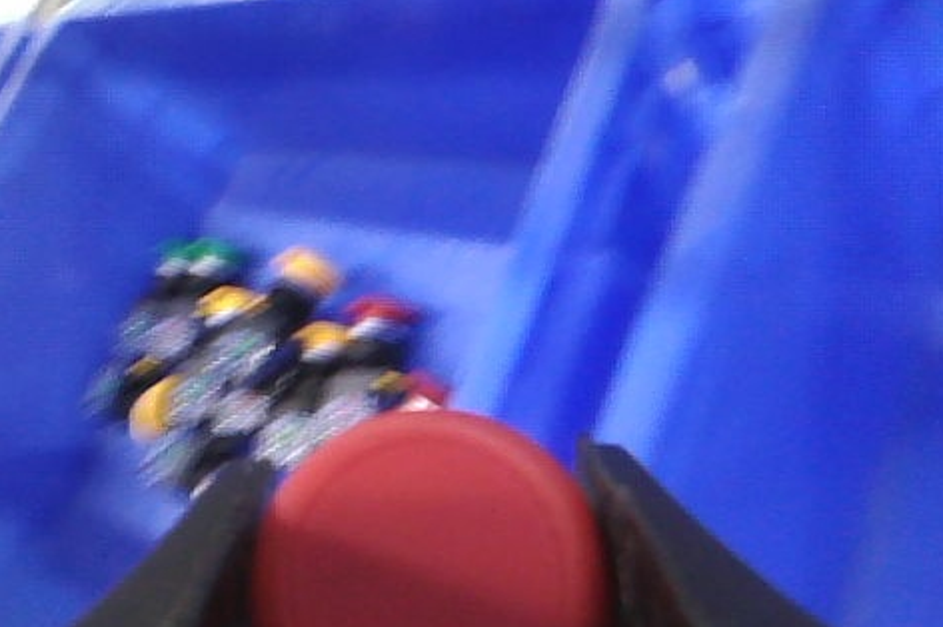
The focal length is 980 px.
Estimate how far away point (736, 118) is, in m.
0.272
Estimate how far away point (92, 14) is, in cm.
57.7
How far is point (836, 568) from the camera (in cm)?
33.2
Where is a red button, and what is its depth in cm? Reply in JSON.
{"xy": [432, 574], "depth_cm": 10.0}
